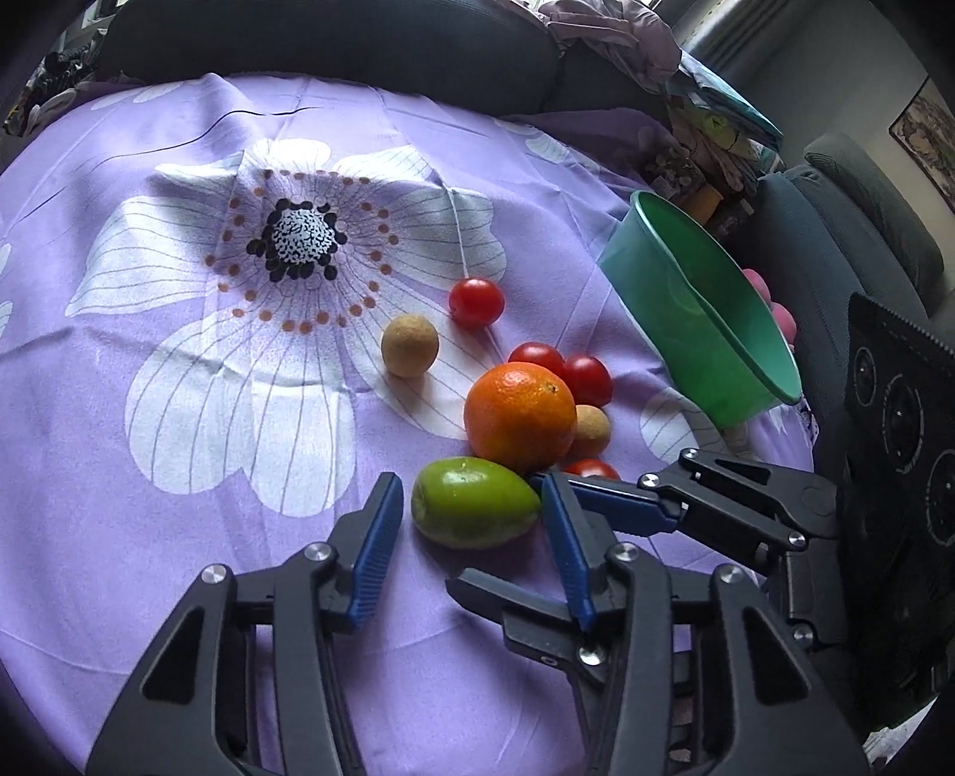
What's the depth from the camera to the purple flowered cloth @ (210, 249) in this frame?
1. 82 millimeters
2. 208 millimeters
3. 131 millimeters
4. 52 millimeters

3. 131 millimeters

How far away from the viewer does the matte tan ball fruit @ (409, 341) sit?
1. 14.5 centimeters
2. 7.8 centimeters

1. 14.5 centimeters

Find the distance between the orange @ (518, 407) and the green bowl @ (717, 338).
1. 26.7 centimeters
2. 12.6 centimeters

2. 12.6 centimeters

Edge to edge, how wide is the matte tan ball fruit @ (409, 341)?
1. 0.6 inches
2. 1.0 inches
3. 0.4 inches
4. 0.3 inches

2. 1.0 inches

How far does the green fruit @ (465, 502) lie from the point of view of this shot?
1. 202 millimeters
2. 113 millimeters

2. 113 millimeters

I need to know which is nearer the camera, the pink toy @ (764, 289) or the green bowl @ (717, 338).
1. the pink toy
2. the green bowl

2. the green bowl

